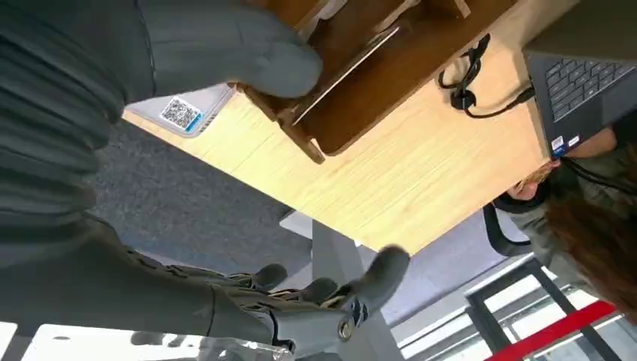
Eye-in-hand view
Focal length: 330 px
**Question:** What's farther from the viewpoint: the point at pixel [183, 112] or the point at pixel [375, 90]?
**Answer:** point at pixel [183, 112]

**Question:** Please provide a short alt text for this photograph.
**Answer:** A dark robotic hand and a brown wooden object are seen at a light wood-topped table, with part of a laptop and a person nearby.

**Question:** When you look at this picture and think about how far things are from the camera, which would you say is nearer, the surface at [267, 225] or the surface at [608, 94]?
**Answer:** surface at [608, 94]

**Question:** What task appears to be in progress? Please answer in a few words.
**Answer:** Handling a brown wooden object

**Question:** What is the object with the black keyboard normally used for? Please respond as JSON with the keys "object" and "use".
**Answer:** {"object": "laptop", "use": "computing tasks such as typing, browsing and running software"}

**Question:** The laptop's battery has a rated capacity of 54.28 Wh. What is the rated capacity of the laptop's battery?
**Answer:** 54.28 Wh

